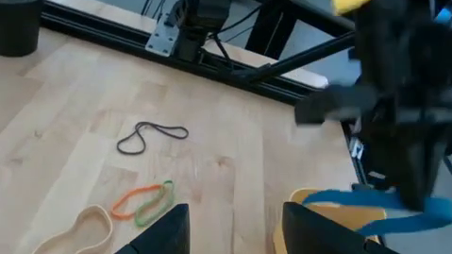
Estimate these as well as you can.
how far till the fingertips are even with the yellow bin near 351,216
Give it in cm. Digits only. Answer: 26.3
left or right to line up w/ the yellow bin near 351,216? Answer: right
